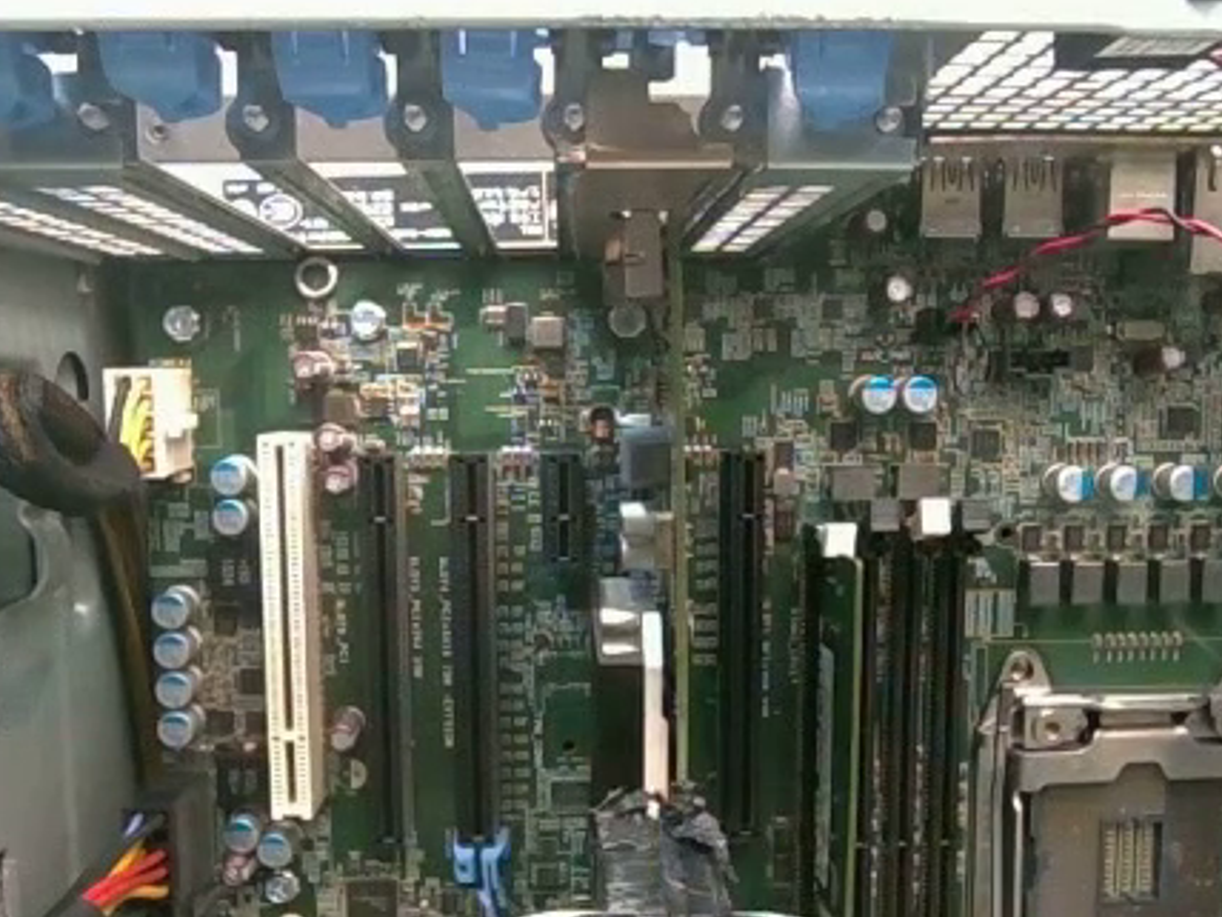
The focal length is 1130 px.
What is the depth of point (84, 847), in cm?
23.8
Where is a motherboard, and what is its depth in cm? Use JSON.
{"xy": [1032, 372], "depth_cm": 25.2}
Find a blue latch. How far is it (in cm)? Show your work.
Location: (332, 84)
Edge pixels: (278, 78), (384, 78)
Size in pixels = 384 - 278 = 106 px
Actual size: about 1.2 cm
Distance = focal length * actual size / size in pixels = 1130 * 1.2 / 106 = 12.8 cm
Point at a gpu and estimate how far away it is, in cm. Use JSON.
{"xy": [646, 632], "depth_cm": 19.4}
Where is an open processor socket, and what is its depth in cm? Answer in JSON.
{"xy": [1126, 847], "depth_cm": 26.9}
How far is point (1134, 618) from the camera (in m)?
0.27
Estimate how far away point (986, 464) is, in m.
0.26
